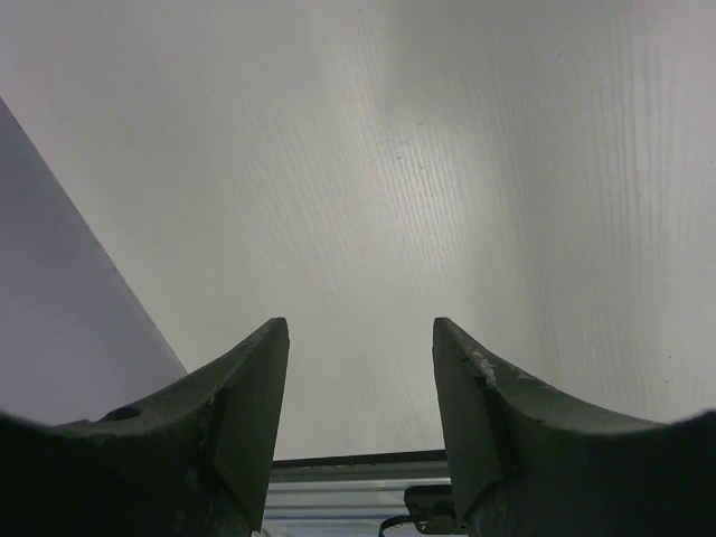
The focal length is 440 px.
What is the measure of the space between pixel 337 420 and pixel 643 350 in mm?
254

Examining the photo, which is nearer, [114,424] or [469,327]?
[114,424]

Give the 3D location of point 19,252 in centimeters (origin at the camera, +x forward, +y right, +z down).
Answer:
(32.7, -26.2, -1.2)

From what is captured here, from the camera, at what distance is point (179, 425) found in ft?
0.211

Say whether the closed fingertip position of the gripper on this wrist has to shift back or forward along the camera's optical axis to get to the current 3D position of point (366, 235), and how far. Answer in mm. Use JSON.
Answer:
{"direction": "forward", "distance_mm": 144}

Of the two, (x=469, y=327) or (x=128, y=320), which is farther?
(x=128, y=320)

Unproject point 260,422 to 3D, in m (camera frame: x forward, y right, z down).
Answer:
(0.107, -0.026, 0.038)

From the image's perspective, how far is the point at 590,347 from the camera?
1.015 feet

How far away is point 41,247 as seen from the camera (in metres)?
0.334

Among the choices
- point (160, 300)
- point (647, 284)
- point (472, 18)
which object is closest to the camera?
point (472, 18)

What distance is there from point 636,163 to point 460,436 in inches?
8.25

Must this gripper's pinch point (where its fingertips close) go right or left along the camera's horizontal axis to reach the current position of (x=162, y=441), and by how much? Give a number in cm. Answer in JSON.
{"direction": "left", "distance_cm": 2.4}

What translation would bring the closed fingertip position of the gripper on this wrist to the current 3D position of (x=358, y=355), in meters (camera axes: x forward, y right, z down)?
(0.203, -0.003, 0.051)

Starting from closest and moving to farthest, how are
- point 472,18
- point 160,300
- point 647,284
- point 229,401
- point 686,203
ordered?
1. point 229,401
2. point 472,18
3. point 686,203
4. point 647,284
5. point 160,300

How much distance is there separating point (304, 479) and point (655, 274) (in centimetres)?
38.2

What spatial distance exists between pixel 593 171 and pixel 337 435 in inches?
12.29

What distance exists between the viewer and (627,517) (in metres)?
0.045

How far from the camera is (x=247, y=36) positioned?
240mm

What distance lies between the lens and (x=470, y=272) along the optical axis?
294 mm

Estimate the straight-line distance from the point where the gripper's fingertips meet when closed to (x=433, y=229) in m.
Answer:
0.148

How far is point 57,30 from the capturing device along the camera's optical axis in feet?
0.841

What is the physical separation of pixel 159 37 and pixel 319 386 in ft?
0.922

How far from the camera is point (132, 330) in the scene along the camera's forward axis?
38.5 centimetres

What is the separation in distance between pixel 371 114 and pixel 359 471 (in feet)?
1.160

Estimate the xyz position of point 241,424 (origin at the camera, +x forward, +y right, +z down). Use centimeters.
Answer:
(9.0, -2.6, 3.3)

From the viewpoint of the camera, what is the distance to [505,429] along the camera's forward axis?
0.237 ft
